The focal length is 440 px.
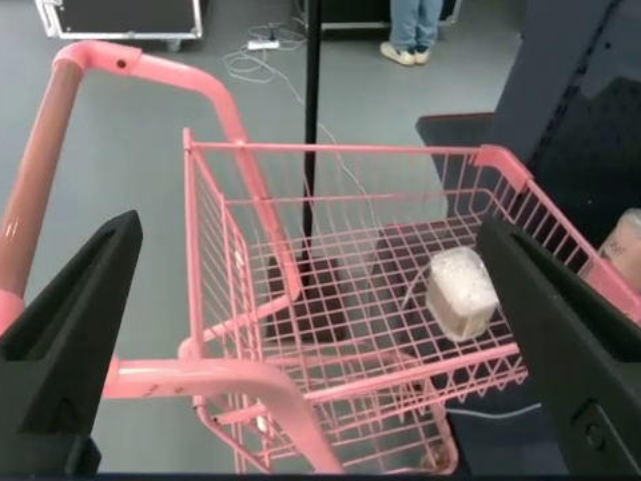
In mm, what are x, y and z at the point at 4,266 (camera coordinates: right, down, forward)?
(-191, 16, 244)

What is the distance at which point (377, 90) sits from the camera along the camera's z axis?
2162 mm

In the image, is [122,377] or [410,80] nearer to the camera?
[122,377]

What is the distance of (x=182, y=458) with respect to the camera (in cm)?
98.3

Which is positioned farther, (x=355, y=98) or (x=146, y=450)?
(x=355, y=98)

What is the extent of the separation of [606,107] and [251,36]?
2.19 meters

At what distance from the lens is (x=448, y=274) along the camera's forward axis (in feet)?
1.75

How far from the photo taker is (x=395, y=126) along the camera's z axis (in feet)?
6.54

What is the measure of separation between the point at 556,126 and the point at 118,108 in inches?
73.96

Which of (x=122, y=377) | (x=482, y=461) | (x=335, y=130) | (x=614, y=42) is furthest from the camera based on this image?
(x=335, y=130)

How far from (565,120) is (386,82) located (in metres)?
1.73

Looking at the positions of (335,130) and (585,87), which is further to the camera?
(335,130)

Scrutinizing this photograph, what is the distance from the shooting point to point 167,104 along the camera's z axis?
1.99 metres

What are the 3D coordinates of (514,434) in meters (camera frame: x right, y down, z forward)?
(0.407, 0.411, 0.953)

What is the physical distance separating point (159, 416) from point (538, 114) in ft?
3.31

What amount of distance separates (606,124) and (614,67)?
12.5 centimetres

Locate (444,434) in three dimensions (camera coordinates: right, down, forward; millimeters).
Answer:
(257, 411, 940)

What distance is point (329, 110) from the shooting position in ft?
6.64

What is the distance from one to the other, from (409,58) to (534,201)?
1893 millimetres

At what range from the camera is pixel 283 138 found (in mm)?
1881

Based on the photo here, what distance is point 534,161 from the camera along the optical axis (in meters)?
0.65

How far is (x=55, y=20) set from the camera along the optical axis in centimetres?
205.4

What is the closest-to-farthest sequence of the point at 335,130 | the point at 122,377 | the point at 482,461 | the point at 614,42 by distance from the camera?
the point at 122,377 < the point at 614,42 < the point at 482,461 < the point at 335,130
